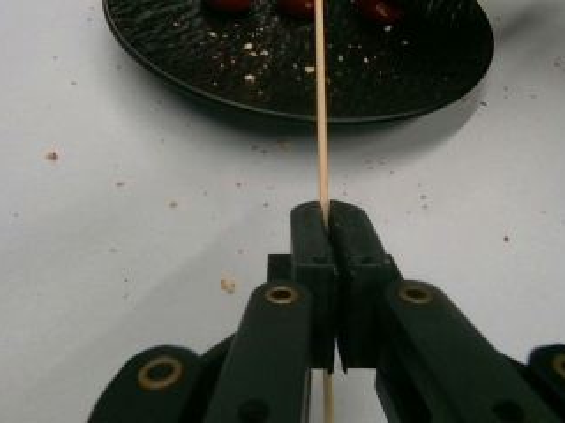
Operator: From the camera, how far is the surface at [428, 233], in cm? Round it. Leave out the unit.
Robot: 15
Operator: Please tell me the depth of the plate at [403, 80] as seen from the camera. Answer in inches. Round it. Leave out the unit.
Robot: 7
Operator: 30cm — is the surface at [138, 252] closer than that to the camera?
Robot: Yep
